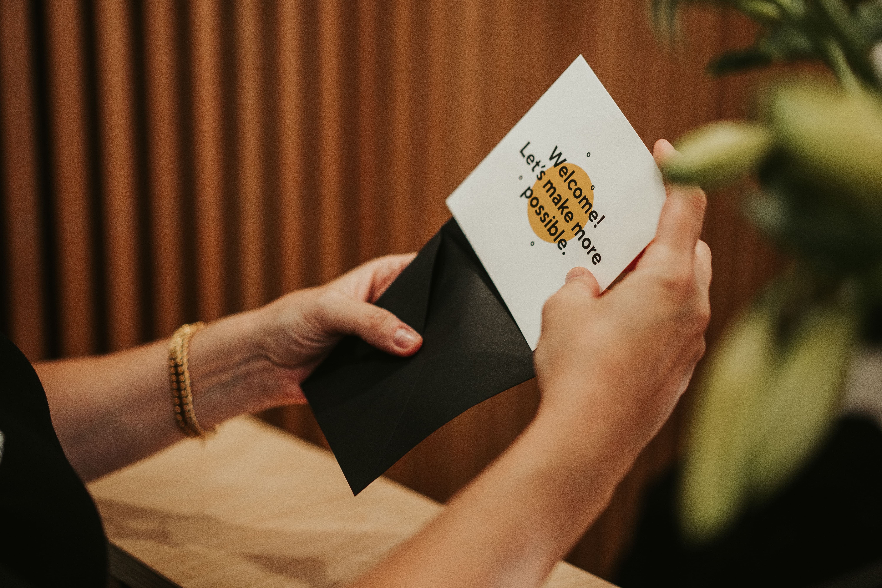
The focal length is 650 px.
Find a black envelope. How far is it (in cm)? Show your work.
Location: (429, 377)
Edge pixels: (336, 457), (489, 279)
Size in pixels = √((489 - 336)² + (457 - 279)²) = 235 px
Physical size ≈ 13.6 cm
Depth = focal length · physical size / size in pixels = 650 · 13.6 / 235 = 37.6 cm
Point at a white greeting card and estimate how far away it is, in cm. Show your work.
Location: (561, 196)
Edge pixels: (508, 307), (608, 95)
Size in pixels = √((608 - 508)² + (307 - 95)²) = 234 px
Physical size ≈ 12.5 cm
Depth = focal length · physical size / size in pixels = 650 · 12.5 / 234 = 34.7 cm
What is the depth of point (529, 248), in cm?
36.4
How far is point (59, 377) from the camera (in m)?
0.44
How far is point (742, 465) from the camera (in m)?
0.16
